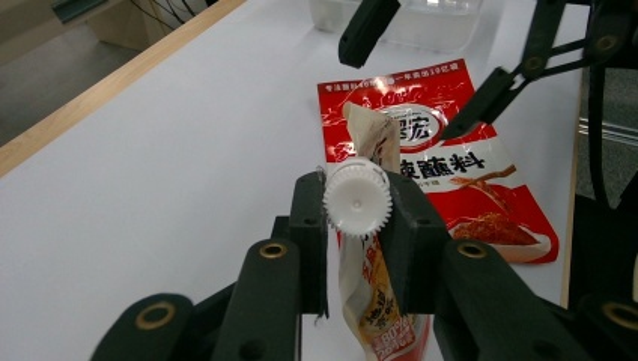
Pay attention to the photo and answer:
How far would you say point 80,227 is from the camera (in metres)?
0.286

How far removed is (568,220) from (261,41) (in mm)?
418

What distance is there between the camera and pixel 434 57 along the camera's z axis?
0.401 metres

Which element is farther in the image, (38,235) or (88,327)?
(38,235)

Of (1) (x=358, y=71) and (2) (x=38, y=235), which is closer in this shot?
(2) (x=38, y=235)

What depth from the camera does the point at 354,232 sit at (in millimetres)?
94

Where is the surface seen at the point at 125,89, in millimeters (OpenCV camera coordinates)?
(-248, -117, 416)

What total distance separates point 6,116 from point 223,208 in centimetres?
174.1

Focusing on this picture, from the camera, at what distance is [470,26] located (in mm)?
376

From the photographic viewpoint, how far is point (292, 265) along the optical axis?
0.068 m

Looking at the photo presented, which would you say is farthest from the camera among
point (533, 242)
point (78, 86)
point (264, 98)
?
point (78, 86)

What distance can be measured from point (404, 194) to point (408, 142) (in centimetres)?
22.5

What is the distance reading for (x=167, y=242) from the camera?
0.884 ft

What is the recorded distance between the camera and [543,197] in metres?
0.263

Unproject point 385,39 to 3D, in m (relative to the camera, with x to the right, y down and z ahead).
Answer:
(0.088, -0.186, 0.429)

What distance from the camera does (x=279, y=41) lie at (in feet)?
1.512

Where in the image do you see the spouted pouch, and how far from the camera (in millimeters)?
[369,300], 124 millimeters

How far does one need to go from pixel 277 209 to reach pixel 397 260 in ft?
0.663
